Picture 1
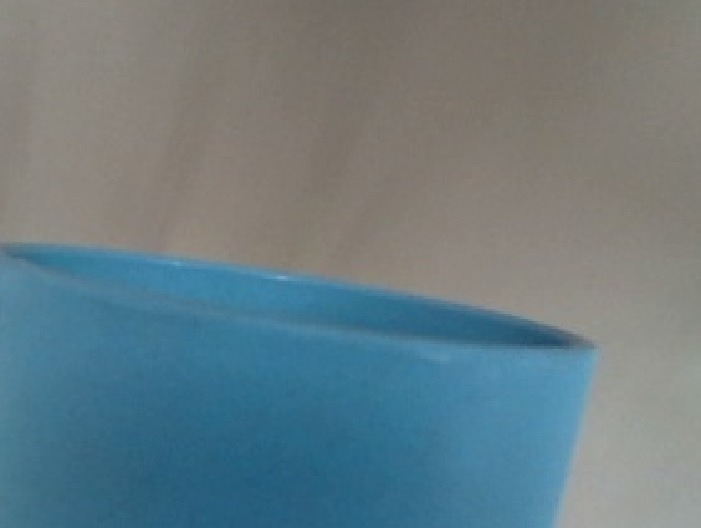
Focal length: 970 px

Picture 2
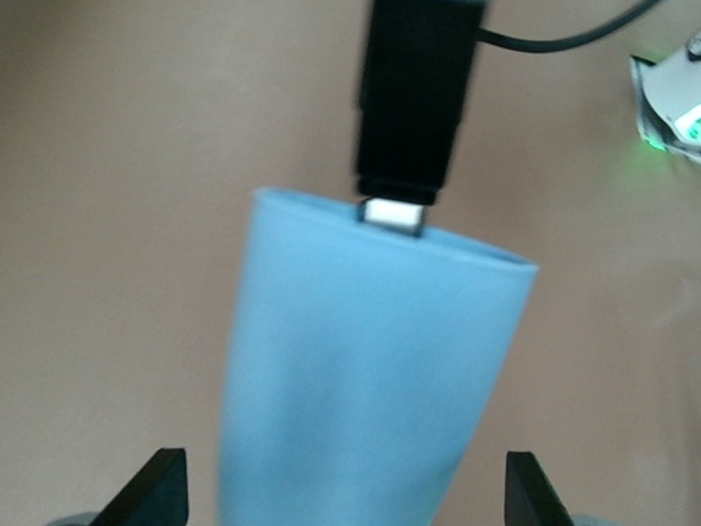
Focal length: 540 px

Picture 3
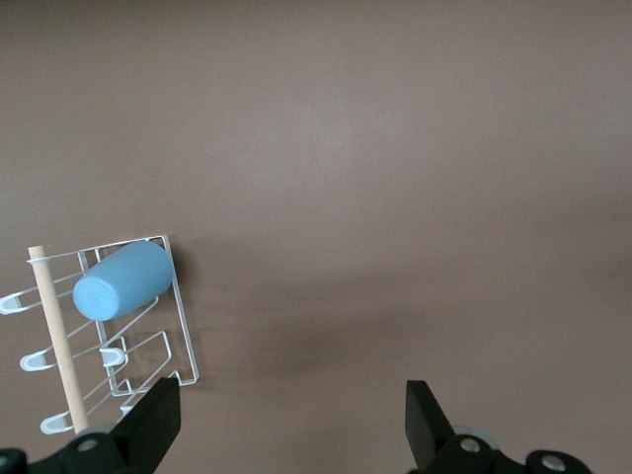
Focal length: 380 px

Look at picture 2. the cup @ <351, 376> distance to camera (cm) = 18.4
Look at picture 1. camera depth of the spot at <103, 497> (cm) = 9.0
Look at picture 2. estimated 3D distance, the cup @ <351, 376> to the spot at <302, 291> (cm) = 3.3
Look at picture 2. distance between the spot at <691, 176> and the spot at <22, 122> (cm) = 91.9
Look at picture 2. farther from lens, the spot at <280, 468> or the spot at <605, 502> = spot at <605, 502>
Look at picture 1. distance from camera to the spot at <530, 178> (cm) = 53.4
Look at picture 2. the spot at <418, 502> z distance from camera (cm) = 20.3
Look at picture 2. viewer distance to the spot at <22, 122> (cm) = 56.5
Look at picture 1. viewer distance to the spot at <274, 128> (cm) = 48.1
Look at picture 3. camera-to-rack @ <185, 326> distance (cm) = 56.7
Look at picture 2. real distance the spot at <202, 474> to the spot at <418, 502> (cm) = 33.0
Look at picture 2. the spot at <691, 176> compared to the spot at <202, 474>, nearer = spot at <202, 474>
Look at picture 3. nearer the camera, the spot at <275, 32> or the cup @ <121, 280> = cup @ <121, 280>
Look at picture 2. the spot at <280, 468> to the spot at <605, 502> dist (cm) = 50.7
